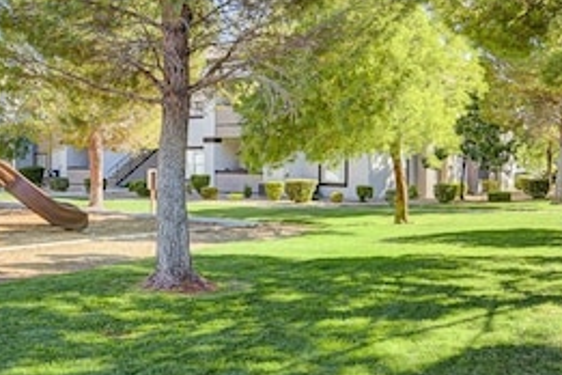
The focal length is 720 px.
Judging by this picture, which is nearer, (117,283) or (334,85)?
(117,283)

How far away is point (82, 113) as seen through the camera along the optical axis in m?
23.6

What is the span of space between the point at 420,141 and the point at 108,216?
1025cm

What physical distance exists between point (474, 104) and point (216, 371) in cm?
3242

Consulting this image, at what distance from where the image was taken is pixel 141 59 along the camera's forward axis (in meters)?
9.82

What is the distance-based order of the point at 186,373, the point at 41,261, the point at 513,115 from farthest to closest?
1. the point at 513,115
2. the point at 41,261
3. the point at 186,373

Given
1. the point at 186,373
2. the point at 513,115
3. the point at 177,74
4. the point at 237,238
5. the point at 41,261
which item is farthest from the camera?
the point at 513,115

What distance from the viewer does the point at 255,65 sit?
971 centimetres

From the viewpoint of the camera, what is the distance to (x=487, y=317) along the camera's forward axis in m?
8.22

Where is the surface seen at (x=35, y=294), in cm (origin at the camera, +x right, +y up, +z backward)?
(-311, -136, -873)

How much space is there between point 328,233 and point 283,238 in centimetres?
149

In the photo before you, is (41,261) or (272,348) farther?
(41,261)

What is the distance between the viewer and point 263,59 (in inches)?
380

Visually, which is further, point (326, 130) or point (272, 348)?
point (326, 130)

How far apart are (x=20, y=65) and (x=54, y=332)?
4271 millimetres

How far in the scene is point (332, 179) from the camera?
39.4 m

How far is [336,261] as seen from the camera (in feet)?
41.0

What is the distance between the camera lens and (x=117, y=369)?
557 cm

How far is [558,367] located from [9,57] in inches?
284

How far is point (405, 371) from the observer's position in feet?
19.3

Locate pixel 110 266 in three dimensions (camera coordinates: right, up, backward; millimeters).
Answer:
(-2855, -1320, -11706)

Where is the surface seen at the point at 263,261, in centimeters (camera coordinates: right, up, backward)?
(-35, -127, -1252)

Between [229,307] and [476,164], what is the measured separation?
38.8 metres
